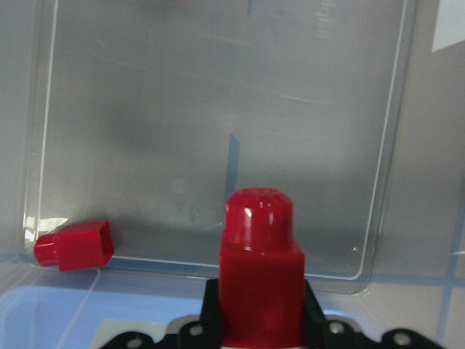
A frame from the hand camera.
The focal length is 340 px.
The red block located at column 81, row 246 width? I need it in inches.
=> 1.5
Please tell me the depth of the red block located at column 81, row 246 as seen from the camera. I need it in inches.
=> 10.7
